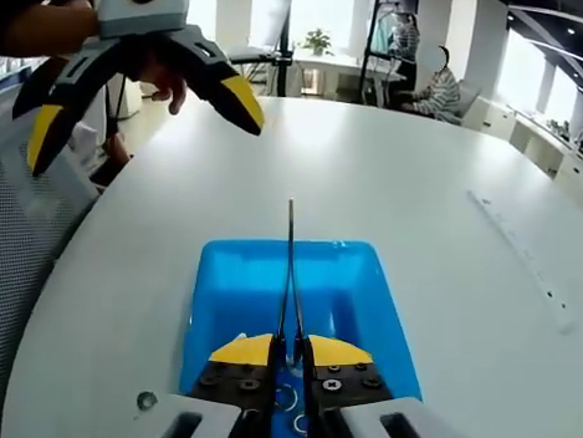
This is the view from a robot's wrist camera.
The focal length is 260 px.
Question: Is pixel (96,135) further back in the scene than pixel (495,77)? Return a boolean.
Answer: False

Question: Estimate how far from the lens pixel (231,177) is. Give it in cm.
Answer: 34.3

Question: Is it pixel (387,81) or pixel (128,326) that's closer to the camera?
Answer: pixel (128,326)

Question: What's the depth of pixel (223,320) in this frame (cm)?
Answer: 18.3

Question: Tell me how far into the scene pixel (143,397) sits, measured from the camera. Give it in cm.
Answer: 12.6

